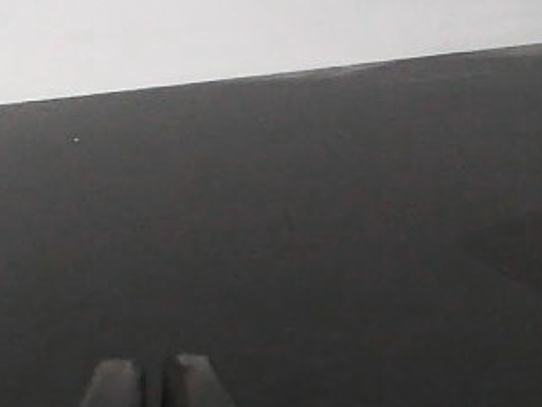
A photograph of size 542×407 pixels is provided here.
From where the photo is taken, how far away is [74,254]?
55.1cm

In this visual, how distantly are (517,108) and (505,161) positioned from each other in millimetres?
109

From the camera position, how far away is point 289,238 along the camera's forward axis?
555mm

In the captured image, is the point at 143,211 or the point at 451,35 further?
the point at 451,35

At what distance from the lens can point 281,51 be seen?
0.88 metres

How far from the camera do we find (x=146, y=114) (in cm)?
78.6

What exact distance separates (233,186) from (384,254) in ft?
0.47

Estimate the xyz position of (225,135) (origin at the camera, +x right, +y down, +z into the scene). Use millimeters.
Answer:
(-37, -55, 724)

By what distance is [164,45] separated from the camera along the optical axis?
85.9cm

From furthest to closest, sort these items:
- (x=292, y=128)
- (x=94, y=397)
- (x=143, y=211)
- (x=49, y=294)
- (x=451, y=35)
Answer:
(x=451, y=35)
(x=292, y=128)
(x=143, y=211)
(x=49, y=294)
(x=94, y=397)

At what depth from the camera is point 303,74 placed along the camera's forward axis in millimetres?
862

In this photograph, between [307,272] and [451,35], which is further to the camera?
[451,35]

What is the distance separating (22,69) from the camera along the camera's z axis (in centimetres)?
84.9

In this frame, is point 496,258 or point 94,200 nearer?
point 496,258

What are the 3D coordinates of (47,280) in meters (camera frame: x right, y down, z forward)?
(-0.134, 0.046, 0.524)

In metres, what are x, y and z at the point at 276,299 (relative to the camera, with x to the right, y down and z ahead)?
(0.003, 0.053, 0.490)

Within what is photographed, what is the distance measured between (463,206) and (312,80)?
29.8 cm

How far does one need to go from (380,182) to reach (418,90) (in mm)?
194

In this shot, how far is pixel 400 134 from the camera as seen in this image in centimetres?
70.5

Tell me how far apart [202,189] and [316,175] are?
0.08 meters

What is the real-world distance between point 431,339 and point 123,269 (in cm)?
18.6

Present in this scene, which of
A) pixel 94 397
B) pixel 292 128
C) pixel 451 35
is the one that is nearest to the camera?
pixel 94 397

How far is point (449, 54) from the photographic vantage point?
2.940 ft
